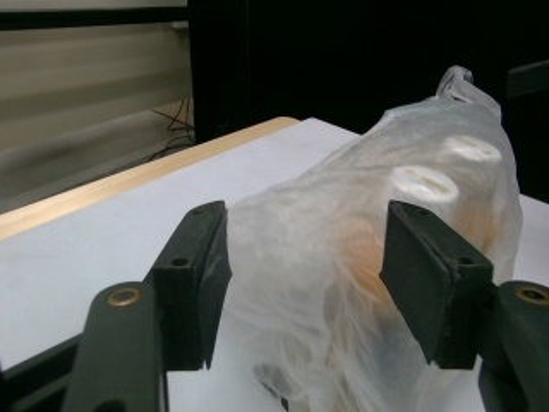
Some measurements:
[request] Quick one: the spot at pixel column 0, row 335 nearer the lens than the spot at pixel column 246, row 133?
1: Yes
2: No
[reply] 1: Yes
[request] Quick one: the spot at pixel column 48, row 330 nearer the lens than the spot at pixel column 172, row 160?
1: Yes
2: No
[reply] 1: Yes
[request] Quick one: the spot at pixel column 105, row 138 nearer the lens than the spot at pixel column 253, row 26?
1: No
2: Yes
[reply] 1: No
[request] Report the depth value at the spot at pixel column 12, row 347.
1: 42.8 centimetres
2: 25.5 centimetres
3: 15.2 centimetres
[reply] 2: 25.5 centimetres
